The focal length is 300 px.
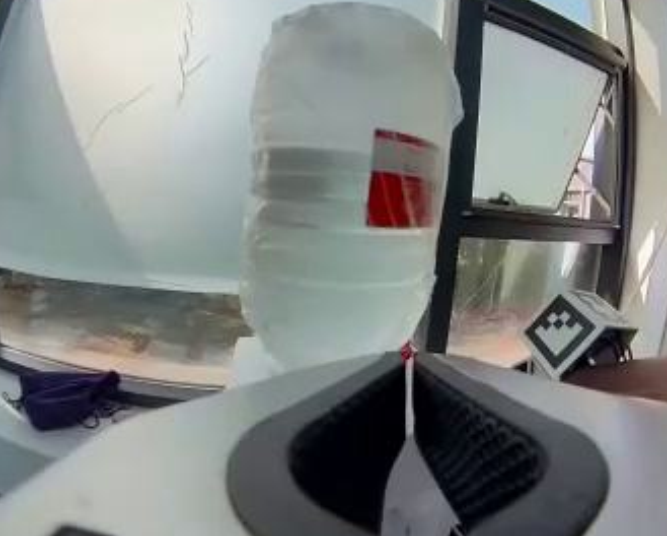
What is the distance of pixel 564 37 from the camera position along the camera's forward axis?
0.761 meters

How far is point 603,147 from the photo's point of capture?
1000 millimetres

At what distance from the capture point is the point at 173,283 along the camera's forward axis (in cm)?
96.1

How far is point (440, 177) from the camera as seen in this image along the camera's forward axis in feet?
1.129

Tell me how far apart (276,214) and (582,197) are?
139.9 centimetres

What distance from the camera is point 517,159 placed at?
936mm

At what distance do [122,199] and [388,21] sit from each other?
944mm

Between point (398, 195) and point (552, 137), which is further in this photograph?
point (552, 137)

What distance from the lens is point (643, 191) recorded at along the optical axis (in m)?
0.871

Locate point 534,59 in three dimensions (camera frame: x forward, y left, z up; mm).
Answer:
(833, -753, 791)

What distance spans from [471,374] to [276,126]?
301 mm

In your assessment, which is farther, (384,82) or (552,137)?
(552,137)

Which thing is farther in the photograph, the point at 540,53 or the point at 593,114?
the point at 593,114

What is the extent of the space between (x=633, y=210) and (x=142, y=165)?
74.96 inches

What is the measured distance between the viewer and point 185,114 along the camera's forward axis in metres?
0.839

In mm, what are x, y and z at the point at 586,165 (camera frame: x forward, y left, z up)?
(1034, -1142, 429)

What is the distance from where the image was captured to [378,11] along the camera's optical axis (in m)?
0.267
